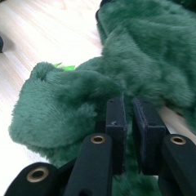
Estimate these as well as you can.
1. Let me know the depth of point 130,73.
approximately 11 centimetres
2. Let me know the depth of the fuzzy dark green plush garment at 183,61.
approximately 12 centimetres
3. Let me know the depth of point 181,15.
approximately 15 centimetres
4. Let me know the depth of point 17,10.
approximately 25 centimetres
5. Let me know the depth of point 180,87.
approximately 12 centimetres
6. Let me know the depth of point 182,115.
approximately 14 centimetres
